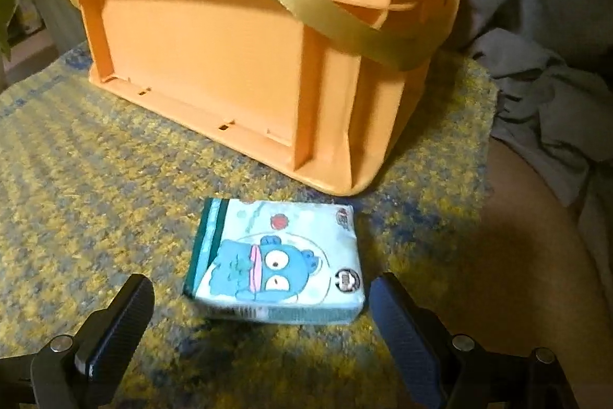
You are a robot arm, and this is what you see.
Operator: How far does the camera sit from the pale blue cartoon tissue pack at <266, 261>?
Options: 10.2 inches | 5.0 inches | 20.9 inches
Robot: 5.0 inches
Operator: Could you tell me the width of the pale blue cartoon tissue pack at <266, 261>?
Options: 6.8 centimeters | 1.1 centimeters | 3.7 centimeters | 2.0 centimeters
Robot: 6.8 centimeters
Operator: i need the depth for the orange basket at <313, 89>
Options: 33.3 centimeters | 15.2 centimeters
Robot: 15.2 centimeters
